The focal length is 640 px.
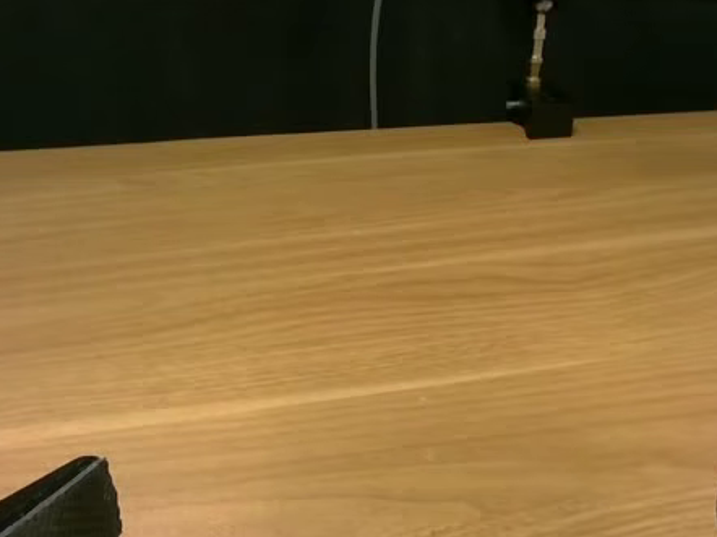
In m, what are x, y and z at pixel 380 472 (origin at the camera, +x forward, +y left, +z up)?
(0.273, -0.010, -0.088)

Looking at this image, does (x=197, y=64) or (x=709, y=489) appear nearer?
(x=709, y=489)

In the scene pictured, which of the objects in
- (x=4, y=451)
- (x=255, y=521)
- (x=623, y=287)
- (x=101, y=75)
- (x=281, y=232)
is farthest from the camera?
(x=101, y=75)

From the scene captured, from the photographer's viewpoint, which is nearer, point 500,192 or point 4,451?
point 4,451

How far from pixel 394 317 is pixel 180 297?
0.128m

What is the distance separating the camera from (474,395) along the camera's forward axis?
1.019 ft

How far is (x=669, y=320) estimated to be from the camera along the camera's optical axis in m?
0.355

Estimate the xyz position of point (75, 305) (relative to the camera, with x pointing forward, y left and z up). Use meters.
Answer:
(0.381, 0.164, -0.022)

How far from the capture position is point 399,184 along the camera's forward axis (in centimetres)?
50.8

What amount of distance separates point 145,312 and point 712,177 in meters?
0.456

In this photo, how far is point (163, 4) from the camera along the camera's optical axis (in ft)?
1.975

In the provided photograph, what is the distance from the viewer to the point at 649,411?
0.975ft

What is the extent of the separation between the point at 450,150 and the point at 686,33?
362 mm

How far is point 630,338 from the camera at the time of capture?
1.126 ft

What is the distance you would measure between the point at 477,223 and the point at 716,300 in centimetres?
16.4

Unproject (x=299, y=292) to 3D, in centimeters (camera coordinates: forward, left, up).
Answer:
(38.7, 3.5, -1.5)

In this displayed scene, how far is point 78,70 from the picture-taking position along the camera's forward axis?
0.620 meters

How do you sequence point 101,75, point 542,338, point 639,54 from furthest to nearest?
1. point 639,54
2. point 101,75
3. point 542,338

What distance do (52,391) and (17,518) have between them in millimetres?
277

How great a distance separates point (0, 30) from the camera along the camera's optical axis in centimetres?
59.3

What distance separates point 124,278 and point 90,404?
0.109 metres

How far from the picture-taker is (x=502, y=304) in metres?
0.373
